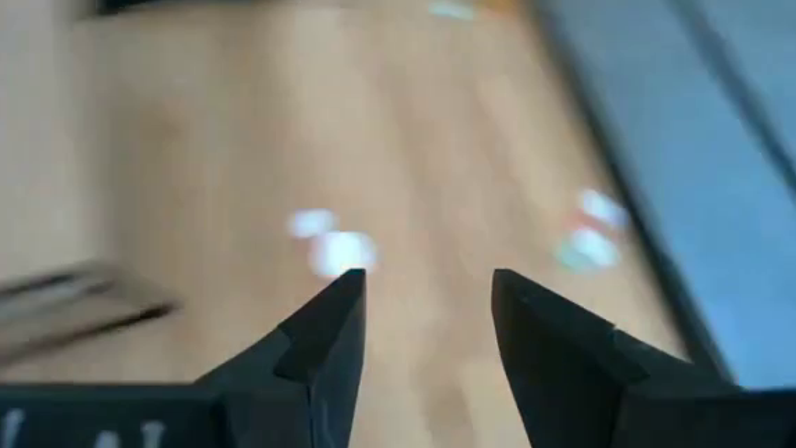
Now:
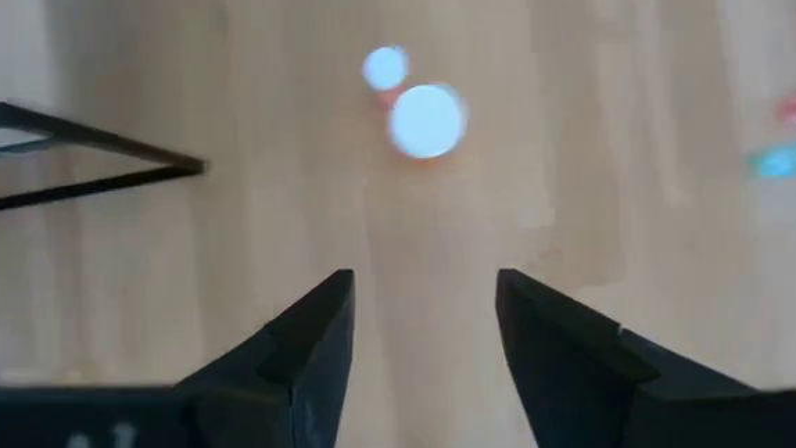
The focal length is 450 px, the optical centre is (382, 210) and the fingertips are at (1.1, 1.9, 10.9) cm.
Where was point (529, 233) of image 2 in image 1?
[425, 327]
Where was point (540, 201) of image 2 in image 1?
[429, 303]
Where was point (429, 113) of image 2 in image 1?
[341, 250]
